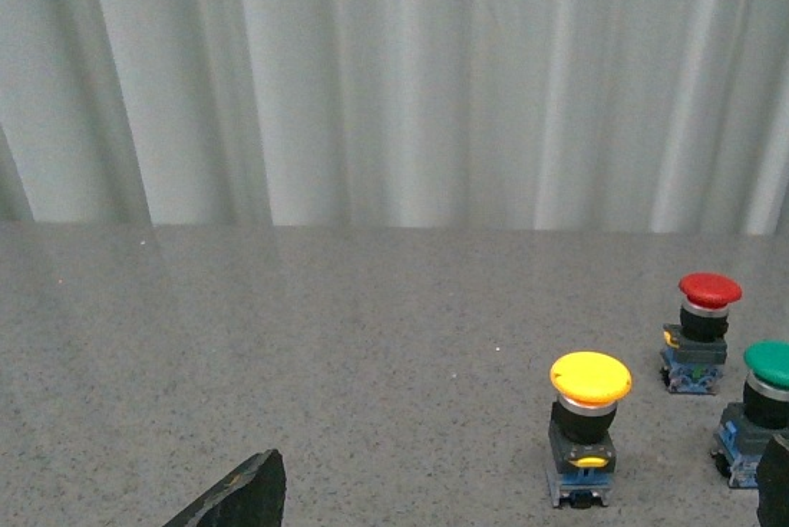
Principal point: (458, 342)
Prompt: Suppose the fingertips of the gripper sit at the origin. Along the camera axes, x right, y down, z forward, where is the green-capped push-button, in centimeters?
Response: (15.2, -1.1, 18.2)

